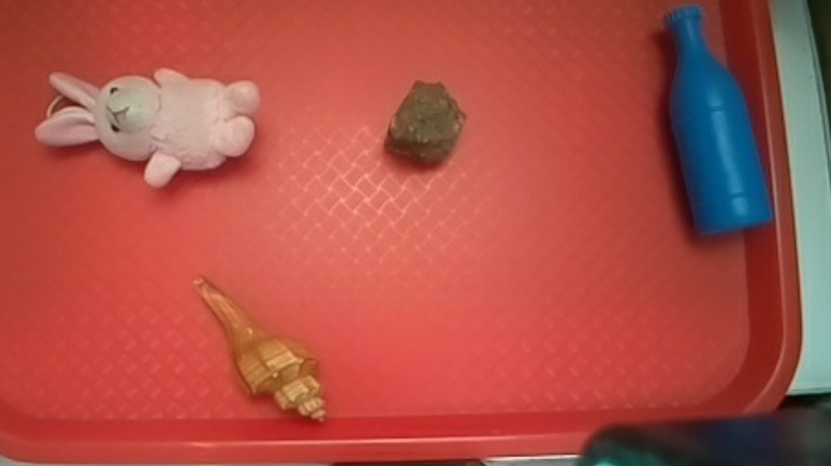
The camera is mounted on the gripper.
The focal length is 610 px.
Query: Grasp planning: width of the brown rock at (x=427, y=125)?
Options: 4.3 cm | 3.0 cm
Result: 3.0 cm
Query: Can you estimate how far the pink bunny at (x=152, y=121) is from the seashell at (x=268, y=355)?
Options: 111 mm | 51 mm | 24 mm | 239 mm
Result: 111 mm
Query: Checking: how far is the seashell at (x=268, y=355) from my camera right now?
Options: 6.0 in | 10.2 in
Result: 10.2 in
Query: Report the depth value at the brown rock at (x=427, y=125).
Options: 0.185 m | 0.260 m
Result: 0.260 m
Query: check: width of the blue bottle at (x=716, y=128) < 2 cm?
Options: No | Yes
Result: No
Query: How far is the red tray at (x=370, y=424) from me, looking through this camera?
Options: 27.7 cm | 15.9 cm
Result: 27.7 cm
